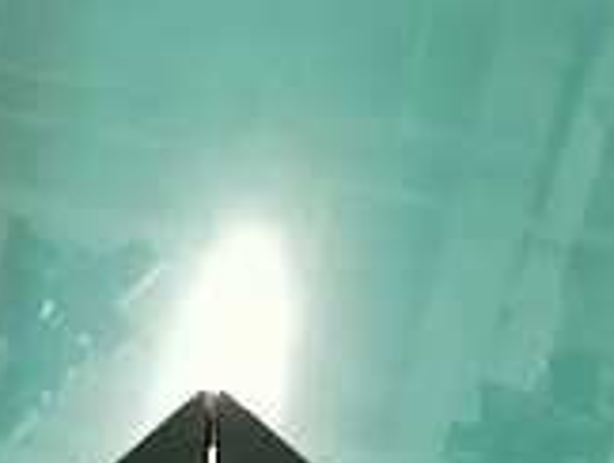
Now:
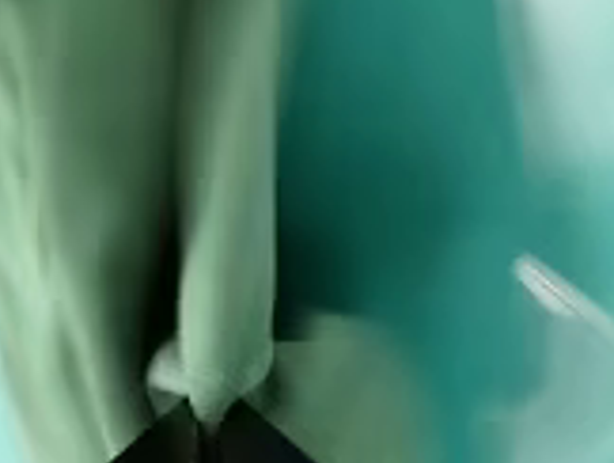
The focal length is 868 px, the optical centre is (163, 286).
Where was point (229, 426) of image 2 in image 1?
on the gripper
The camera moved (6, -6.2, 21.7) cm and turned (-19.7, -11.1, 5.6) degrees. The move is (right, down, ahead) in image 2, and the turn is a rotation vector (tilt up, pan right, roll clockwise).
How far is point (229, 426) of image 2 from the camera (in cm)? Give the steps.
In image 1: it moves with the camera, so can't triangulate
Depth by eye ≈ 14.4 cm
